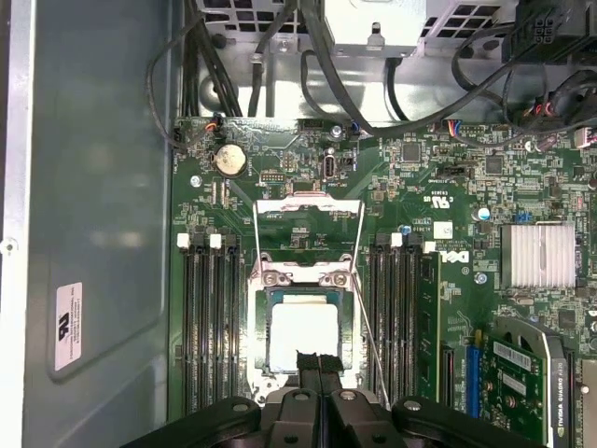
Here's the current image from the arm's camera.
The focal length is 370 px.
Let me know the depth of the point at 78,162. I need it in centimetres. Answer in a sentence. The point at 78,162 lies at roughly 14.4 cm from the camera.
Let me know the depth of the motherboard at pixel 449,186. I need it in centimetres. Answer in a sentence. The motherboard at pixel 449,186 lies at roughly 25.6 cm from the camera.
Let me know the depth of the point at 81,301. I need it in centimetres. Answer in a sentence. The point at 81,301 lies at roughly 14.8 cm from the camera.
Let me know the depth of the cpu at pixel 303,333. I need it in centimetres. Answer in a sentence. The cpu at pixel 303,333 lies at roughly 24.2 cm from the camera.
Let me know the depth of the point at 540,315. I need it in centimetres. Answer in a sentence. The point at 540,315 lies at roughly 25.5 cm from the camera.
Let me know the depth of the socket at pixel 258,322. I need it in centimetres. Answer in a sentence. The socket at pixel 258,322 lies at roughly 24.9 cm from the camera.
